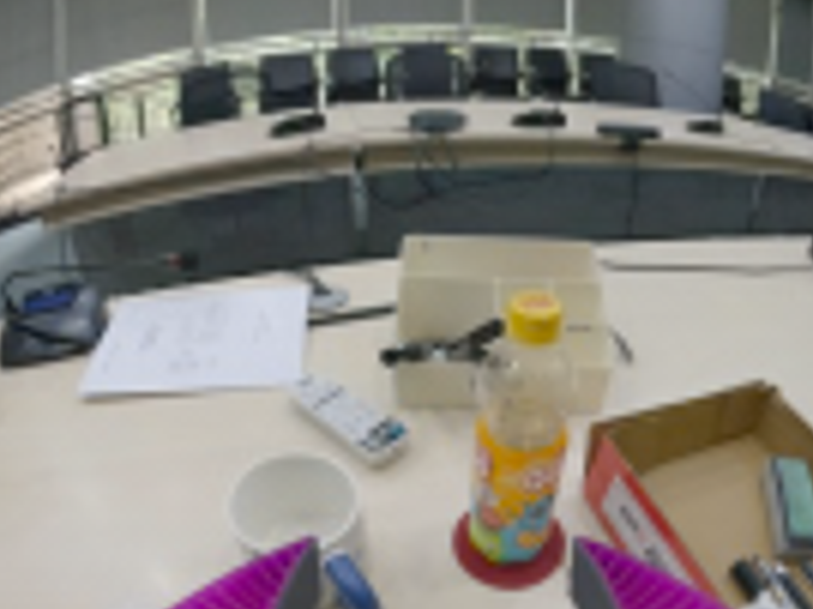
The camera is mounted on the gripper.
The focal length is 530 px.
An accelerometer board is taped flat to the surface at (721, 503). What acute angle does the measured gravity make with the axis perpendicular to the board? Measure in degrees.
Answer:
0°
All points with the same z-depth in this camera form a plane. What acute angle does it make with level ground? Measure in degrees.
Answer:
61°
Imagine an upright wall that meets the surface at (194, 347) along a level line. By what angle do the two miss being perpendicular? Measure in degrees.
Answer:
3°
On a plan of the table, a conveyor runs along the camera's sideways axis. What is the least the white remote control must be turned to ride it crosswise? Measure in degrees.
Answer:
47°
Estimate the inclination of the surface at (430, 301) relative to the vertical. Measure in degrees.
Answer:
26°
